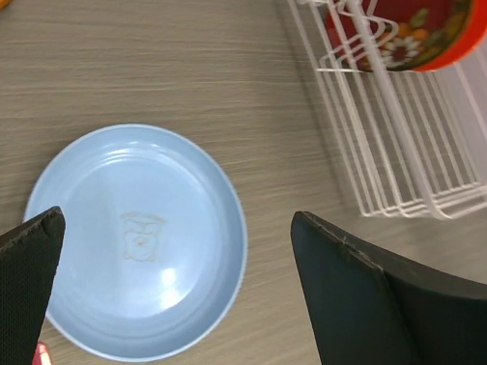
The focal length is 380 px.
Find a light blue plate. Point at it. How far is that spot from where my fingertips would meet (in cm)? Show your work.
Where the fingertips would meet: at (180, 216), depth: about 14.9 cm
Light blue plate: at (153, 262), depth: about 33.7 cm
Ahead = object depth - fingertip depth = 33.7 - 14.9 = 18.8 cm
Right of the fingertips: about -2.9 cm
Down from the fingertips: about 6.4 cm
Total distance = sqrt(ahead^2 + right^2 + down^2) = sqrt(18.8^2 + (-2.9)^2 + 6.4^2) = 20.1 cm
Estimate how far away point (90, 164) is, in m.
0.33
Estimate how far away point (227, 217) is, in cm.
36.6
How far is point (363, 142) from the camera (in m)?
0.51
